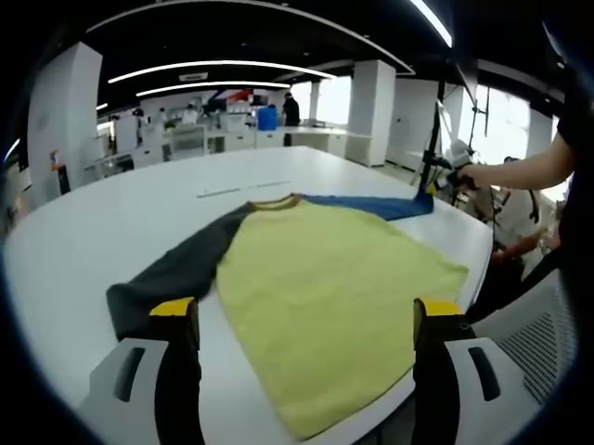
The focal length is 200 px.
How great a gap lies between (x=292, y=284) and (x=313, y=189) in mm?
364

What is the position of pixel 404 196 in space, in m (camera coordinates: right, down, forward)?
(0.330, -0.076, 0.597)

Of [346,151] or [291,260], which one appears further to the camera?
[346,151]

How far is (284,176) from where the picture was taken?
0.658 metres

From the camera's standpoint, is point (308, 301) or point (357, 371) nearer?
point (357, 371)

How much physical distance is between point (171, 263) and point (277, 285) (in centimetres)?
17.5

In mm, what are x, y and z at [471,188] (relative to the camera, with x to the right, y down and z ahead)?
(440, -80, 380)

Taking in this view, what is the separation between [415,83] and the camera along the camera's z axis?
346.9cm

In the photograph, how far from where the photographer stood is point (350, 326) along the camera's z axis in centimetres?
19.9

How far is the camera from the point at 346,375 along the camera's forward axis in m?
0.145

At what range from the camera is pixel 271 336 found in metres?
0.183

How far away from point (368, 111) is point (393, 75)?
4.251 feet

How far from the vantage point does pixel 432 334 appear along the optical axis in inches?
2.43

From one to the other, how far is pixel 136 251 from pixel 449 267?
582mm

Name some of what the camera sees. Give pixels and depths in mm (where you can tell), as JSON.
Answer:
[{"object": "big white bench", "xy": [83, 231]}, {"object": "garment", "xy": [316, 278], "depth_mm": 266}]

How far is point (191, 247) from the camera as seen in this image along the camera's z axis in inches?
11.50

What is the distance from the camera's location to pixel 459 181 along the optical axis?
396mm
